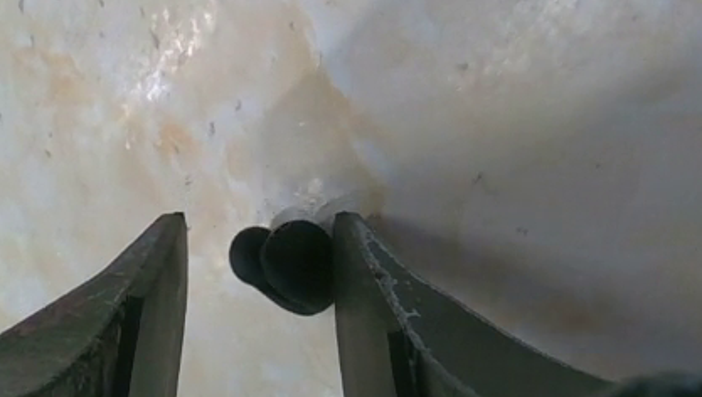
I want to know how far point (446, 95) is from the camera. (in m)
It's about 0.131 m away.
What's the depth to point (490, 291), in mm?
It's 139 mm away.
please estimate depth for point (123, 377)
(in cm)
Maybe 8.1 cm.
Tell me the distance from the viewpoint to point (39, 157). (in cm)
Roughly 22.4 cm.
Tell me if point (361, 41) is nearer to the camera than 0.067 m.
nope
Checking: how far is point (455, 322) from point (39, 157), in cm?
Just about 17.4 cm.
